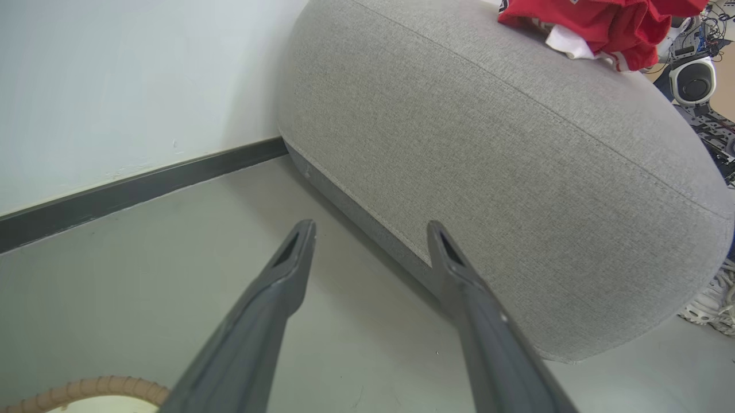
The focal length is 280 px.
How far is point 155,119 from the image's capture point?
364 millimetres

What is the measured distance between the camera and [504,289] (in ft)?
1.001

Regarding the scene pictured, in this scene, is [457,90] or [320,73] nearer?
[457,90]

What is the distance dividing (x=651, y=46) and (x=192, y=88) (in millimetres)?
569

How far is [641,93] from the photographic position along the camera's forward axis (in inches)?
11.40

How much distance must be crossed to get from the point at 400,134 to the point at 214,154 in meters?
0.341

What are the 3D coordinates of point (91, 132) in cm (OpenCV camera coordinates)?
(-33.5, -10.5, 31.6)

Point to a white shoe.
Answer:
(709, 304)

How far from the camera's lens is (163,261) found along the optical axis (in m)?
0.360

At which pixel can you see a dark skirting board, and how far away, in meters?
(143, 184), 0.401 meters

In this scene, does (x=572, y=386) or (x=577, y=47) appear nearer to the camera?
(x=577, y=47)

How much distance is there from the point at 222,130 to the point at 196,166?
0.239ft

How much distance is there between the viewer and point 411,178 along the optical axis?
0.321 meters

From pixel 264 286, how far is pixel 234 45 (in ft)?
1.397

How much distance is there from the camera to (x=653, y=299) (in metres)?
0.234

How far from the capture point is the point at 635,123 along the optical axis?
24.1 centimetres

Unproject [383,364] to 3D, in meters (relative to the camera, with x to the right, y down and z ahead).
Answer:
(0.019, 0.197, 0.374)

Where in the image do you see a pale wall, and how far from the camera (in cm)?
[115, 86], 30.4 cm

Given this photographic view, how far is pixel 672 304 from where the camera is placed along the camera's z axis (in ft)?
0.770

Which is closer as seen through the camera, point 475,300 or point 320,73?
point 475,300
